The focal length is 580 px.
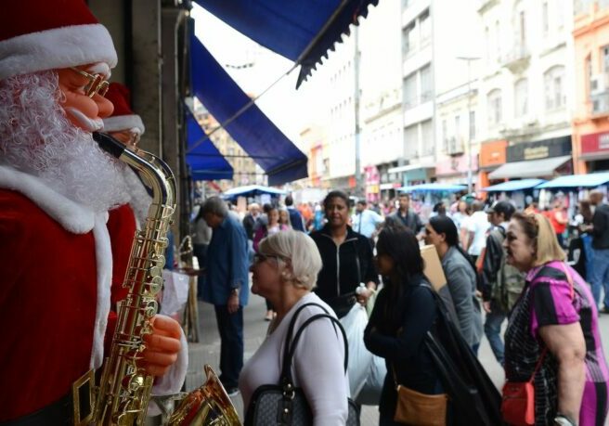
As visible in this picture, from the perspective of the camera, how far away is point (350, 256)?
5094 mm

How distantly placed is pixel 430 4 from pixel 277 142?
3149cm

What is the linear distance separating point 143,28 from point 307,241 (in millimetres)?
2662

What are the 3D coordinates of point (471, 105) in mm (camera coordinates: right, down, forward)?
(9670, -6249, 33438)

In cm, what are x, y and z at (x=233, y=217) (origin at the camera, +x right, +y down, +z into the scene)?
(-80, 5, 648)

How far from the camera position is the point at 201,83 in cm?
977

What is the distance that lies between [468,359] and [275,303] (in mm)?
1202

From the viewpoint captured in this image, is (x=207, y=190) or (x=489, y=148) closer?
(x=489, y=148)

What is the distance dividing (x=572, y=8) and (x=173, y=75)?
2292 cm

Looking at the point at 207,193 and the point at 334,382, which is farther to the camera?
the point at 207,193

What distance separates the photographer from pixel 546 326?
291 cm

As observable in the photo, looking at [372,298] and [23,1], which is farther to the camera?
[372,298]

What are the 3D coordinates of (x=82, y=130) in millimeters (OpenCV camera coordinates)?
(-592, -220, 1534)

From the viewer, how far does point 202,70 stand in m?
9.45

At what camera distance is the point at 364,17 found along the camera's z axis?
4.57 m

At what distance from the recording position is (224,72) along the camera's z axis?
8.98 meters

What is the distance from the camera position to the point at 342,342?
7.96 feet

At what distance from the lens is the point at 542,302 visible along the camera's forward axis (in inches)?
117

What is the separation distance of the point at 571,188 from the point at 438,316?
17.7m

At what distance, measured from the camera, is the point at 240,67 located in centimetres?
1258

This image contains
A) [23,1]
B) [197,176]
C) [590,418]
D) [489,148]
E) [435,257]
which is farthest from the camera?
[489,148]

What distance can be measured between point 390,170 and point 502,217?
123 feet

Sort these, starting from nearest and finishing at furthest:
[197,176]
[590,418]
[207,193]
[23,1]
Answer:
[23,1]
[590,418]
[197,176]
[207,193]
